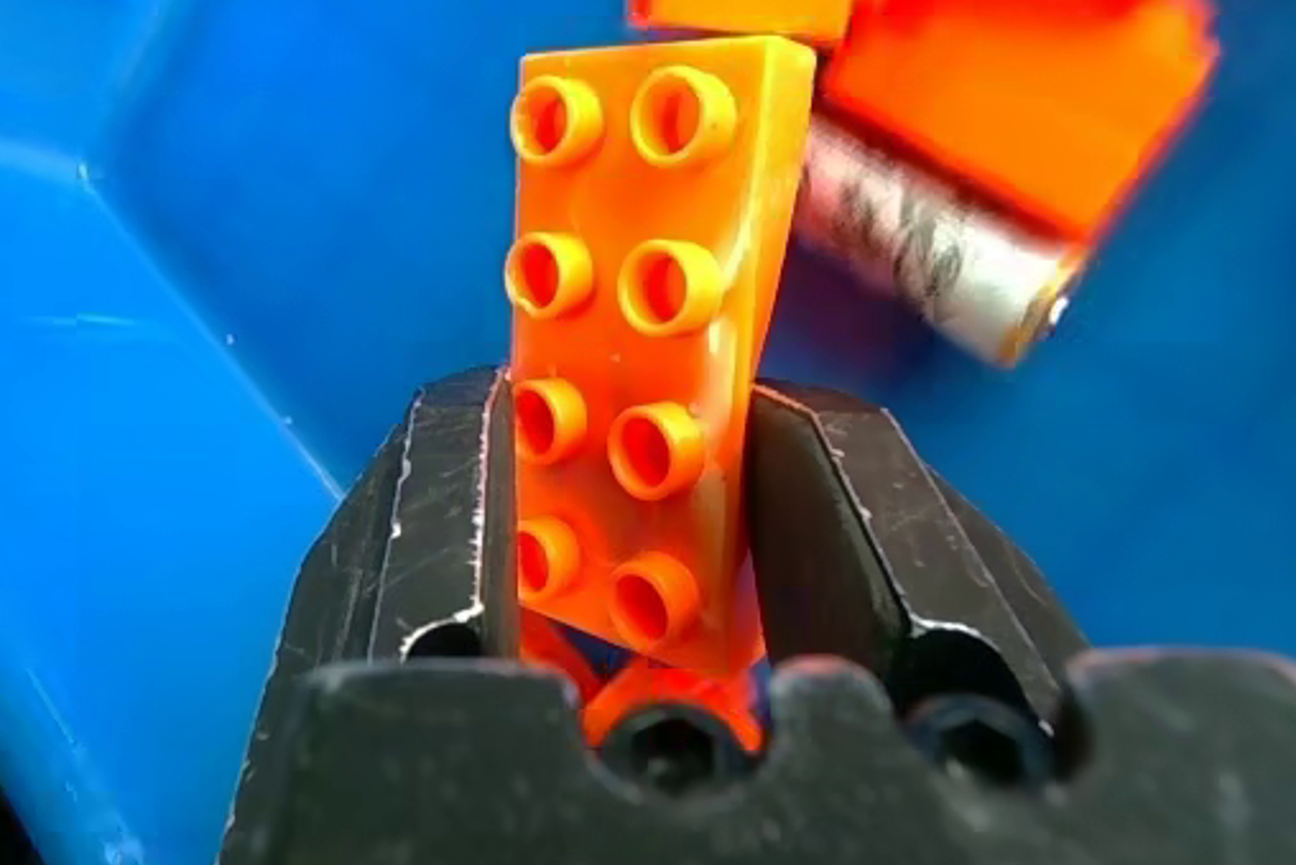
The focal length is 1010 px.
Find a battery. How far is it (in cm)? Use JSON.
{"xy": [988, 281], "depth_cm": 9.8}
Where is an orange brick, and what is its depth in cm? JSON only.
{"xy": [659, 151], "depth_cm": 9.9}
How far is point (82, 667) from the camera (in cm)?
11.1
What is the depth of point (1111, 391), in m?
0.11
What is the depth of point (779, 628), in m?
0.09
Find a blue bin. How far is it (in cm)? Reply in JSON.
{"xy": [133, 57], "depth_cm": 20.9}
